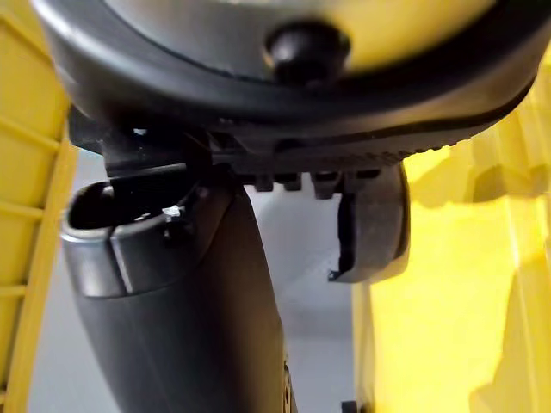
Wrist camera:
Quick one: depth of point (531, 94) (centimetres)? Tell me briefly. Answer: In camera coordinates, point (531, 94) has a depth of 8.6 centimetres.
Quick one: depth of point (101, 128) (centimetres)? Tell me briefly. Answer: In camera coordinates, point (101, 128) has a depth of 6.8 centimetres.
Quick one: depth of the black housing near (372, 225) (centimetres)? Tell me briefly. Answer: In camera coordinates, the black housing near (372, 225) has a depth of 18.0 centimetres.
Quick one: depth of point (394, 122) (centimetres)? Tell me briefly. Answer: In camera coordinates, point (394, 122) has a depth of 6.1 centimetres.
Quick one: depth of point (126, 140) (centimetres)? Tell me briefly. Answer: In camera coordinates, point (126, 140) has a depth of 6.7 centimetres.
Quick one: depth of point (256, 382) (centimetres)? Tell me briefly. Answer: In camera coordinates, point (256, 382) has a depth of 7.2 centimetres.
